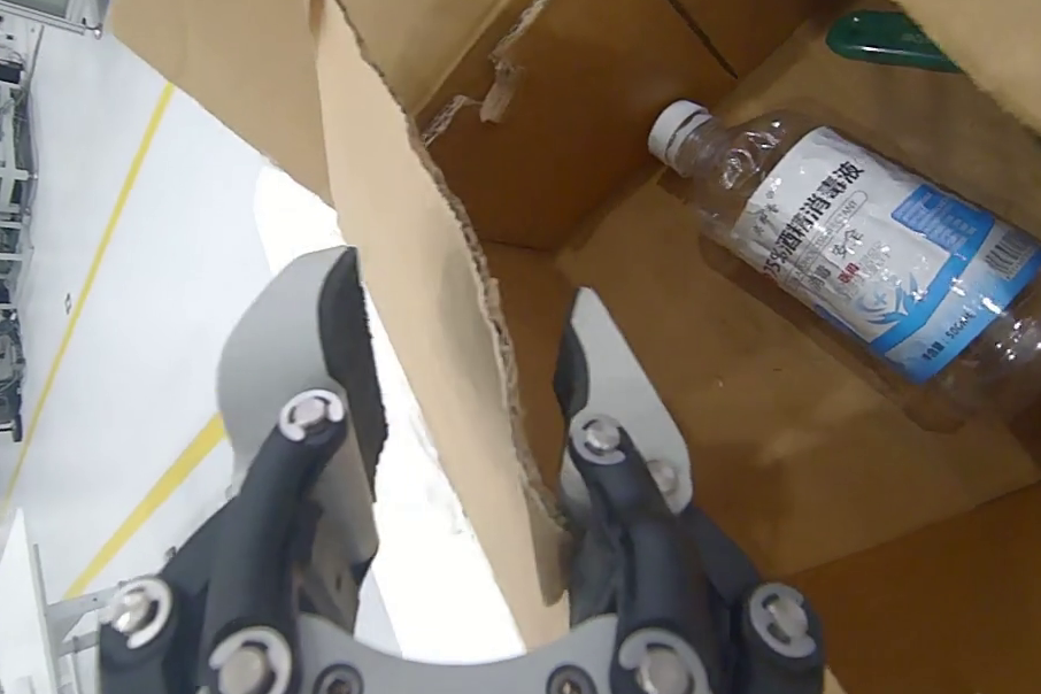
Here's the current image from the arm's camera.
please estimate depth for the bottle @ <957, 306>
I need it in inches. 7.1 inches
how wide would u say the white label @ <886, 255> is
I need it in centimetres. 6.0 centimetres
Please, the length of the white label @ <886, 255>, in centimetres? 9.2 centimetres
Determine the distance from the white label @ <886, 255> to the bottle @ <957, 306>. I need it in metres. 0.028 metres
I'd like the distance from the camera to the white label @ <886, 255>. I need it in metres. 0.193 metres
